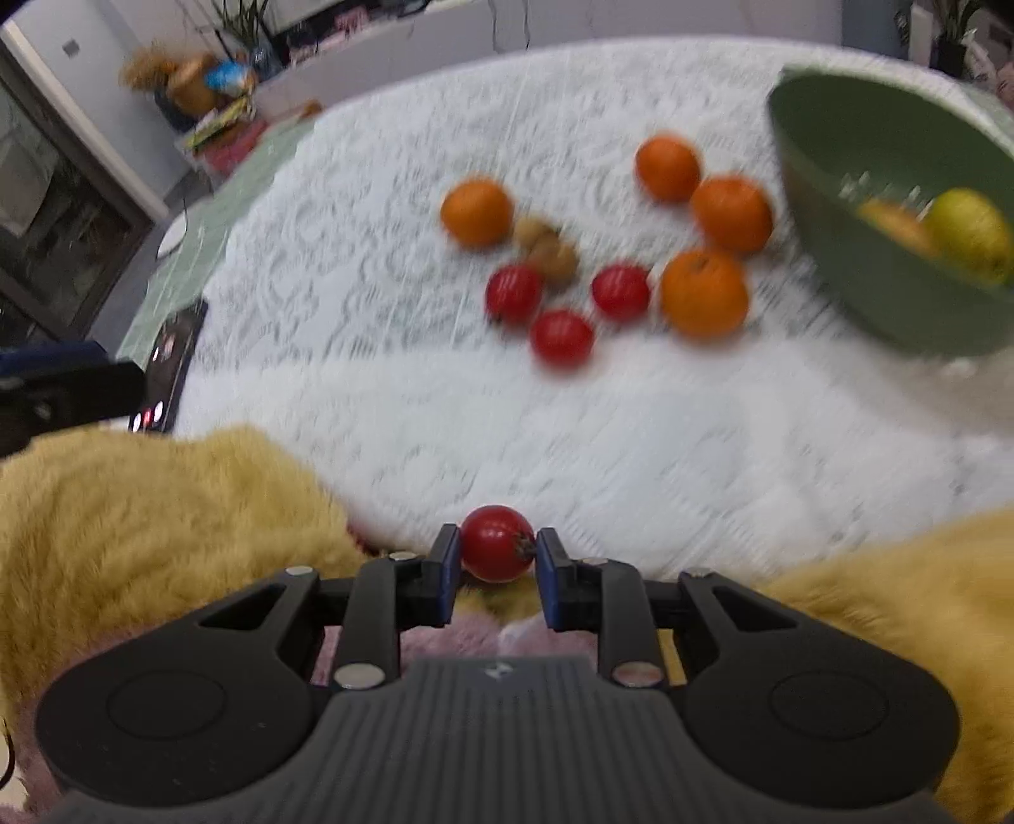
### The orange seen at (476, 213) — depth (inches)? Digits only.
10.5

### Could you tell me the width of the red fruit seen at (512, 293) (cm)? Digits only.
2.9

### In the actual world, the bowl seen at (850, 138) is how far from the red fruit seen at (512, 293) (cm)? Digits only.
25.1

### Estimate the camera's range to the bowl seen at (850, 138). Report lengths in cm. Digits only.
19.9

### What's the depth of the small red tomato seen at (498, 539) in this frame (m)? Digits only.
0.141

